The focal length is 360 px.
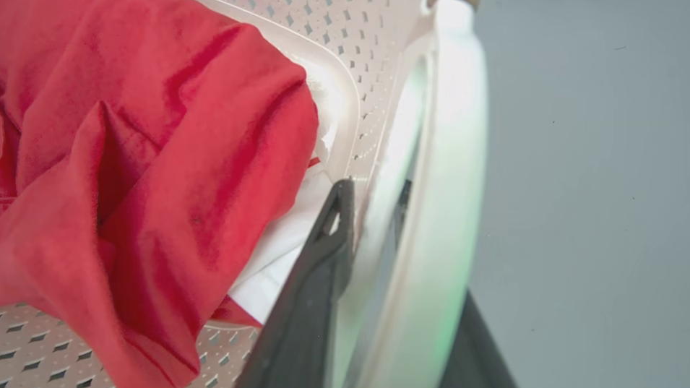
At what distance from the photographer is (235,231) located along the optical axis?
7.18 inches

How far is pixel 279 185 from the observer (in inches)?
7.37

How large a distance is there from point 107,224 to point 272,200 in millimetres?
75

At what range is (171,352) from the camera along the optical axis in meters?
0.161

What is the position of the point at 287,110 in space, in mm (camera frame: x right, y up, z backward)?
(-30, 44, -184)

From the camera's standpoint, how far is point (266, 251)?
0.631ft

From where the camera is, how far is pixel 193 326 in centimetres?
17.1

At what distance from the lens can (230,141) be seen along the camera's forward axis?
174 mm

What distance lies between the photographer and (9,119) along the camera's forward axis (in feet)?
0.552

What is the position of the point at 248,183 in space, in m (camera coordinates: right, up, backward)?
(-0.049, 0.006, -0.184)

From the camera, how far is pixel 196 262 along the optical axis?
0.567 ft

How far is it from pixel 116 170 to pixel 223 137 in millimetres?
52

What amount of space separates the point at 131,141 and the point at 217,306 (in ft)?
0.287

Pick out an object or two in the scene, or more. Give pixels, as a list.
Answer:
- white cloth (282, 252)

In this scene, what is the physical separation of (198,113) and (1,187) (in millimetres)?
99
